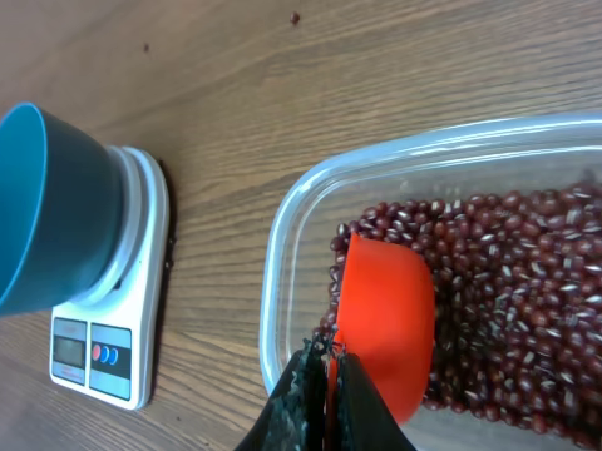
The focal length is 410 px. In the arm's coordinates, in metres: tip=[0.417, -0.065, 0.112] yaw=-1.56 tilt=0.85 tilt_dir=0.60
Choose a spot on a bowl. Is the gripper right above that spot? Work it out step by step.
Bowl: pixel (528, 154)
Where the gripper would land: (458, 351)
Gap right in the picture ≈ 0.041 m
Gap up in the picture ≈ 0.066 m
Picture right, in the arm's axes = (cos(yaw), sin(yaw)) = (cos(-1.56), sin(-1.56)) = (0.011, -1.000)
Picture up, in the arm's axes = (-sin(yaw), cos(yaw)) = (1.000, 0.011)
Move = gap right × picture right + gap up × picture up = 0.041 × (0.011, -1.000) + 0.066 × (1.000, 0.011) = (0.066, -0.040) m
Goal = tip + move = (0.417, -0.065) + (0.066, -0.040) = (0.483, -0.105) m
Distance to move = √(0.066² + (-0.040)²) = 0.077 m
Lined up (within 0.02 m)? 0.077 ≥ 0.02, so no
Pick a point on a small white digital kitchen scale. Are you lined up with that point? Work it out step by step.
Small white digital kitchen scale: pixel (104, 321)
Where the gripper would land: (458, 351)
Gap right in the picture ≈ -0.299 m
Gap up in the picture ≈ 0.012 m
Picture right, in the arm's axes = (cos(yaw), sin(yaw)) = (cos(-1.56), sin(-1.56)) = (0.011, -1.000)
Picture up, in the arm's axes = (-sin(yaw), cos(yaw)) = (1.000, 0.011)
Move = gap right × picture right + gap up × picture up = -0.299 × (0.011, -1.000) + 0.012 × (1.000, 0.011) = (0.009, 0.299) m
Goal = tip + move = (0.417, -0.065) + (0.009, 0.299) = (0.426, 0.234) m
Distance to move = √(0.009² + 0.299²) = 0.299 m
Lined up (within 0.02 m)? 0.299 ≥ 0.02, so no
